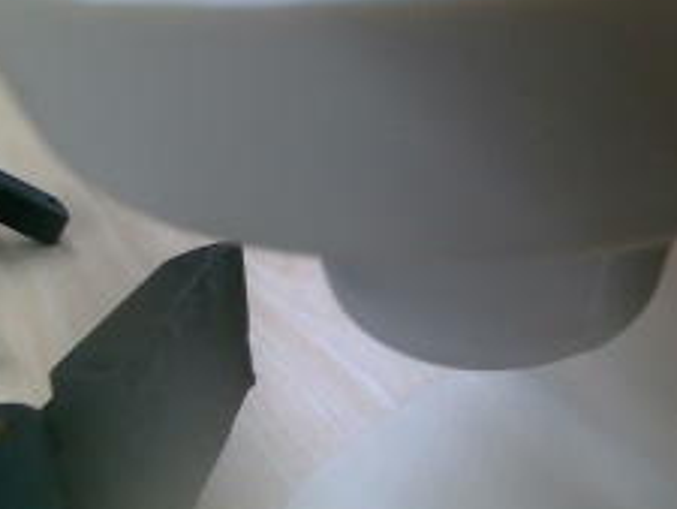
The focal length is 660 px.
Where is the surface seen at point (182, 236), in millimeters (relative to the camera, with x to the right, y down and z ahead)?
(-74, -9, 327)

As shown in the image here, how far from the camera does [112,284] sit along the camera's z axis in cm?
30.8

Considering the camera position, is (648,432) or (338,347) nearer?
(648,432)

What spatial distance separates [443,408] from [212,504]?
82 mm

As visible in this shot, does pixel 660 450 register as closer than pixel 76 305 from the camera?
Yes

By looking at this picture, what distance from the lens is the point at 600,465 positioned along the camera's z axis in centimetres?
19.5

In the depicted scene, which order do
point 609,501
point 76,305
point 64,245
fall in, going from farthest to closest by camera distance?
point 64,245 → point 76,305 → point 609,501

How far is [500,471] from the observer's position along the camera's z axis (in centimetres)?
20.0

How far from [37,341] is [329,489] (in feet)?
0.485

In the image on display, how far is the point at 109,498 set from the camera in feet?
0.217

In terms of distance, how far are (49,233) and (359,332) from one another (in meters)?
0.164

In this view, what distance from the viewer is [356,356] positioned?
0.832ft

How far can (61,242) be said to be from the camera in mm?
339

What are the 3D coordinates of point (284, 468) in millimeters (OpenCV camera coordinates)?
(-17, 71, 224)

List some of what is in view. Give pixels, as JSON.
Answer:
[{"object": "bottom white cup", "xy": [491, 311]}, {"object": "wide white collar", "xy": [506, 106]}]

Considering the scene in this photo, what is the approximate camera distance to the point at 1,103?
46.0 centimetres

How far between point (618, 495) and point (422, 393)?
7.5 cm

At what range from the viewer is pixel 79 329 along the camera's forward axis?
28.9cm
